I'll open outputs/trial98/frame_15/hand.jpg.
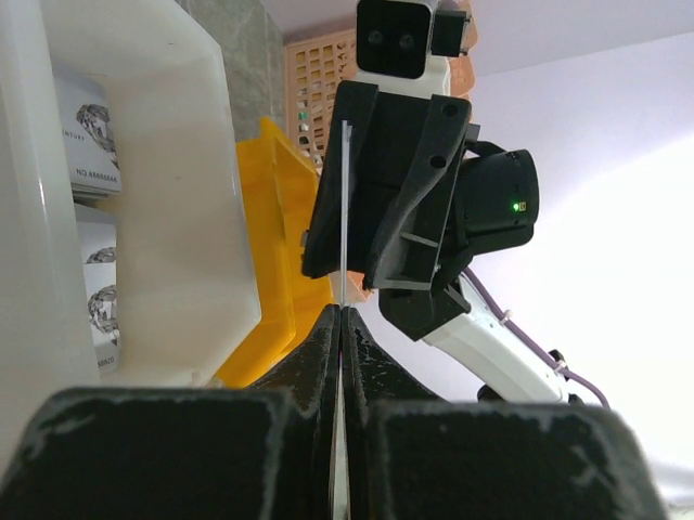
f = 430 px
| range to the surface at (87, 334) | 4.1 inches |
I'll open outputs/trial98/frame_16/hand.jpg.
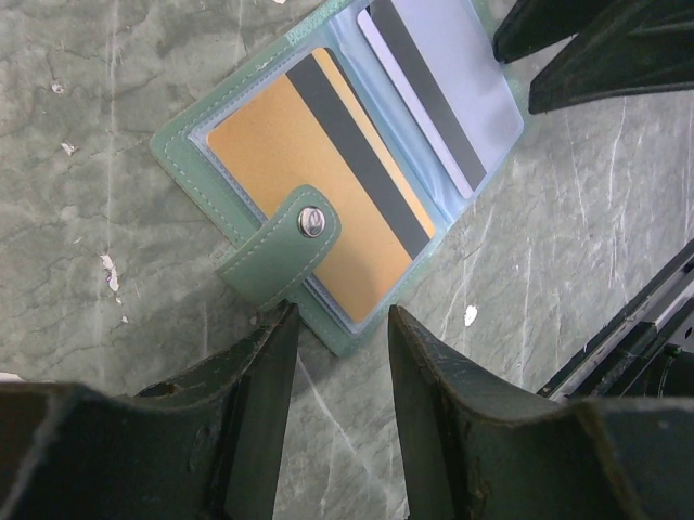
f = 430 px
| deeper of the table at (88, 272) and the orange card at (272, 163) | The orange card |
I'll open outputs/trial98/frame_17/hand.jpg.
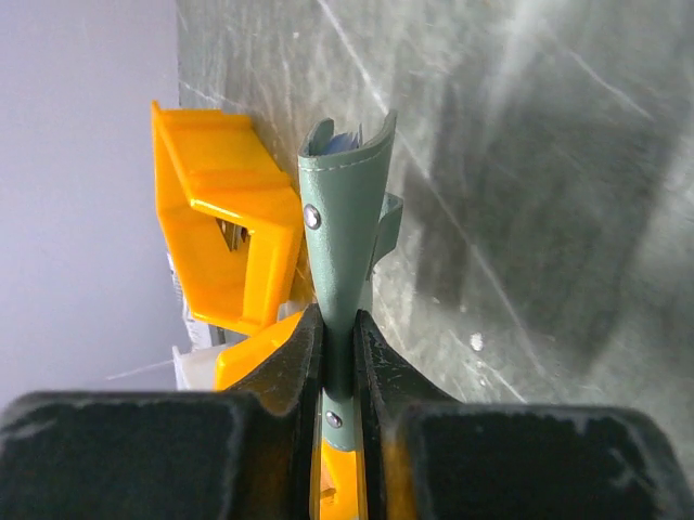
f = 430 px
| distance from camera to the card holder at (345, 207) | 4.3 inches |
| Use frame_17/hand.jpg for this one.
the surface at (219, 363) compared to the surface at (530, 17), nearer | The surface at (530, 17) |
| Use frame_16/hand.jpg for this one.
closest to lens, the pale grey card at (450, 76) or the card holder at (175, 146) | The card holder |
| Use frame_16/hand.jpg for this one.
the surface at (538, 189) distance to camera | 9.2 inches |
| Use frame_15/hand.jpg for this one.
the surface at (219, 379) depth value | 10.4 inches |
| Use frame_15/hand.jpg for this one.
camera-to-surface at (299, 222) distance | 14.7 inches |
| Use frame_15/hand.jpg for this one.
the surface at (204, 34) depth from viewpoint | 7.7 inches |
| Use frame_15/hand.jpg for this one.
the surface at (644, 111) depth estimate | 31.9 inches |
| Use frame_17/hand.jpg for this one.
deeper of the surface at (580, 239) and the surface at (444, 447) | The surface at (580, 239) |
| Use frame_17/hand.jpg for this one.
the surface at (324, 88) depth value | 10.2 inches |
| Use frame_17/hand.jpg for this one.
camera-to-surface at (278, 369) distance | 3.5 inches |
